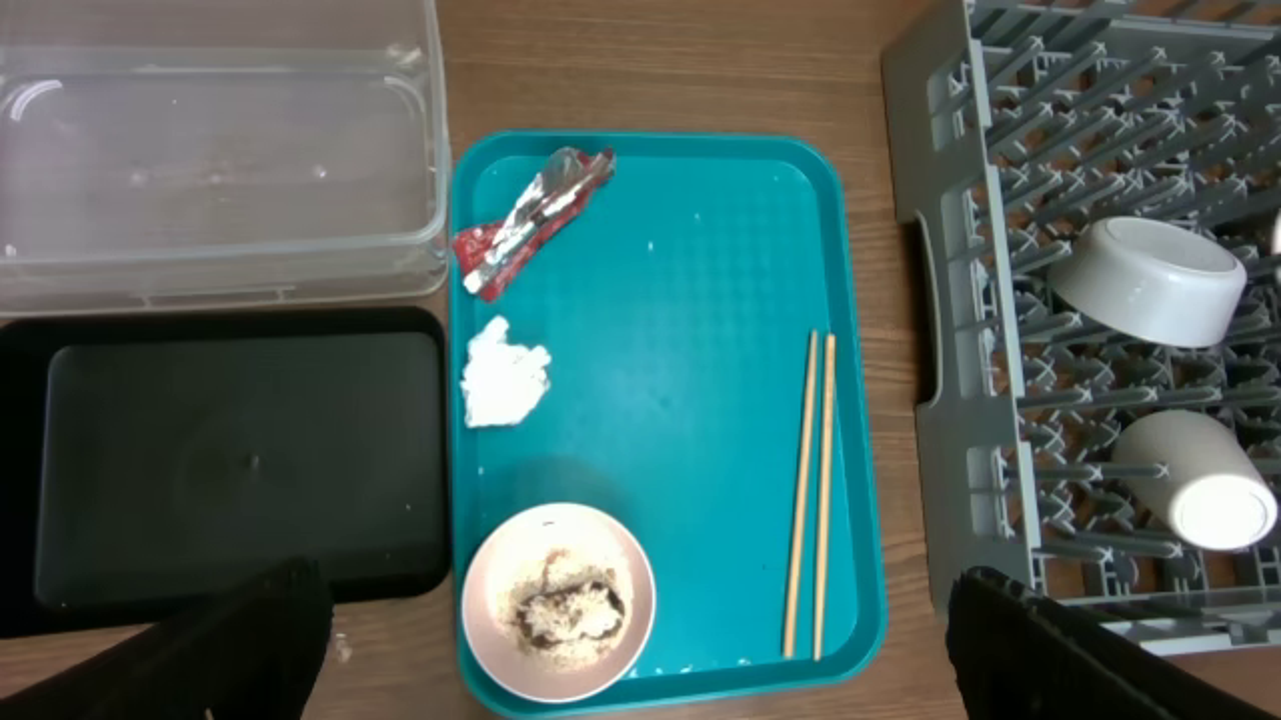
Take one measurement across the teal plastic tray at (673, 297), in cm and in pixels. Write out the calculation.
True size: about 30.4 cm
Edge pixels: (451, 427), (863, 406)
Size in the image = sqrt((863 - 451)^2 + (427 - 406)^2) = 413 px
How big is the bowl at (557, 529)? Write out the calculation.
True size: about 12.1 cm
Edge pixels: (488, 674), (629, 532)
Size in the image = sqrt((629 - 488)^2 + (674 - 532)^2) = 200 px
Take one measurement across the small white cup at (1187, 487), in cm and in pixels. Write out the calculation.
True size: about 7.2 cm
Edge pixels: (1154, 513), (1240, 448)
Size in the image = sqrt((1240 - 1154)^2 + (513 - 448)^2) = 108 px
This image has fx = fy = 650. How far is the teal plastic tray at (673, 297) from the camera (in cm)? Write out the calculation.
Depth = focal length * true size / size in the image = 650 * 30.4 / 413 = 47.8 cm
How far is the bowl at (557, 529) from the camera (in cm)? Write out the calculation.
Depth = focal length * true size / size in the image = 650 * 12.1 / 200 = 39.3 cm
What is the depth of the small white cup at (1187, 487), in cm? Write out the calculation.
Depth = focal length * true size / size in the image = 650 * 7.2 / 108 = 43.3 cm
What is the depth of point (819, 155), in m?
0.519
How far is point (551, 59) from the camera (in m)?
0.516
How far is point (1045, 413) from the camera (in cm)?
51.5
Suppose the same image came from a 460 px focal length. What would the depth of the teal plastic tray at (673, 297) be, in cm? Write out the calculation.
Depth = focal length * true size / size in the image = 460 * 30.4 / 413 = 33.9 cm
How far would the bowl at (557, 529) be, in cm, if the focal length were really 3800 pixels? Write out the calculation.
Depth = focal length * true size / size in the image = 3800 * 12.1 / 200 = 229.9 cm
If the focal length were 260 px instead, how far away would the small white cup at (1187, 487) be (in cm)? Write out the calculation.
Depth = focal length * true size / size in the image = 260 * 7.2 / 108 = 17.3 cm
